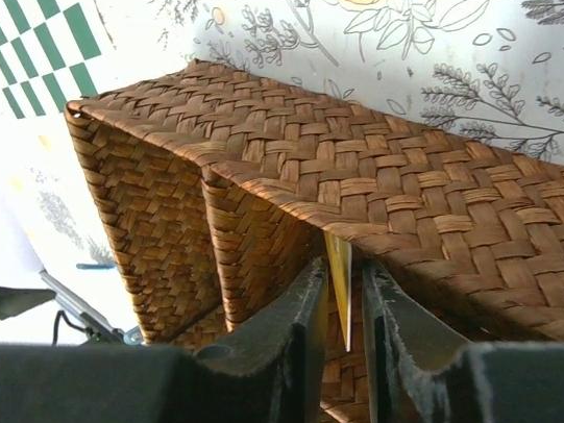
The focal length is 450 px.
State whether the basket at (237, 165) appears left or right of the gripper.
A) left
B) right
A
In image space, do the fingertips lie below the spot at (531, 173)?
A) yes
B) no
A
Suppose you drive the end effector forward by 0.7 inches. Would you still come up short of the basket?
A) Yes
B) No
A
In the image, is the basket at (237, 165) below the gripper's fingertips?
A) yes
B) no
B
